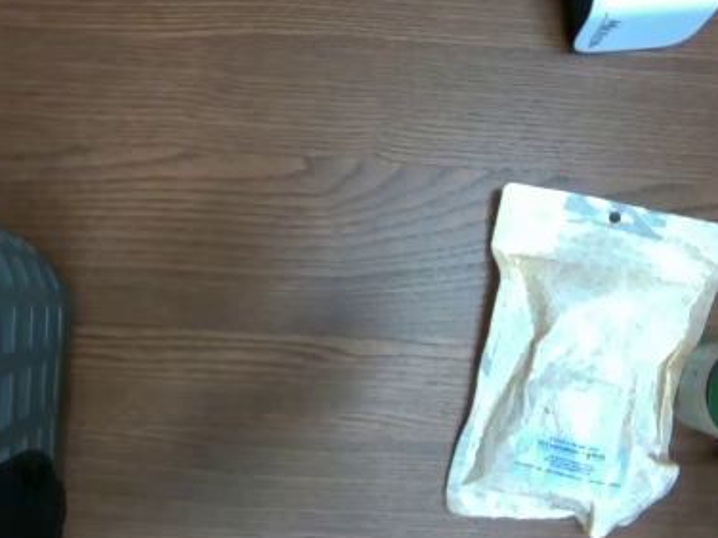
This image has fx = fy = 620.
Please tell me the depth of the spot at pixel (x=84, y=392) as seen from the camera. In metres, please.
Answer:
0.422 m
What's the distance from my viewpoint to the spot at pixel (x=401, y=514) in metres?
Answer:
0.426 m
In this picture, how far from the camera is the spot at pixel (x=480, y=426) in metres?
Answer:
0.421 m
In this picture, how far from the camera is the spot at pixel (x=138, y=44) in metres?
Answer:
0.433 m
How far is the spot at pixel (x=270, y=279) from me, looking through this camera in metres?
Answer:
0.429 m
